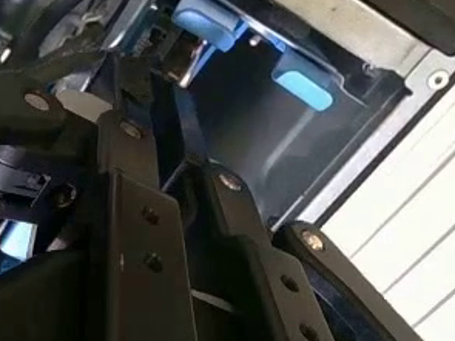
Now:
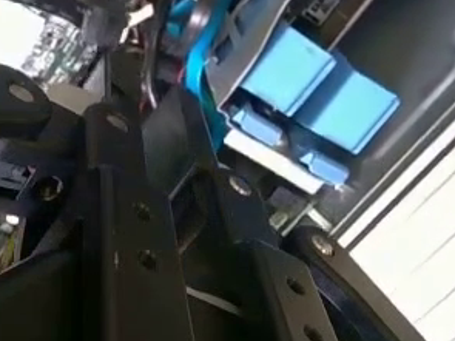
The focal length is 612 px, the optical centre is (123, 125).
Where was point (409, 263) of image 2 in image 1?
hidden
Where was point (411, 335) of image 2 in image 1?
on the gripper
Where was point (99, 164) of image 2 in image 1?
on the gripper
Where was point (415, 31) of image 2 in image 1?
[234, 155]
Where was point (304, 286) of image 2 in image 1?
on the gripper
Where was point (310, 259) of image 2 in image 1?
on the gripper
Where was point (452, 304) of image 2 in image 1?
out of view
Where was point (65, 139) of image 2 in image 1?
on the gripper
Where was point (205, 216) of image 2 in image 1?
on the gripper
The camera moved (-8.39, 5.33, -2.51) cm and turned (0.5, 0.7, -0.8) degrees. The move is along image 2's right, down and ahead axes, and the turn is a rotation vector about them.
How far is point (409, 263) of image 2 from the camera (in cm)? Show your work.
Same point in image 1: hidden, so can't triangulate
Depth ≈ 44.7 cm
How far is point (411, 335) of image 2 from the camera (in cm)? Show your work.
Same point in image 1: it moves with the camera, so can't triangulate
Depth ≈ 9.9 cm
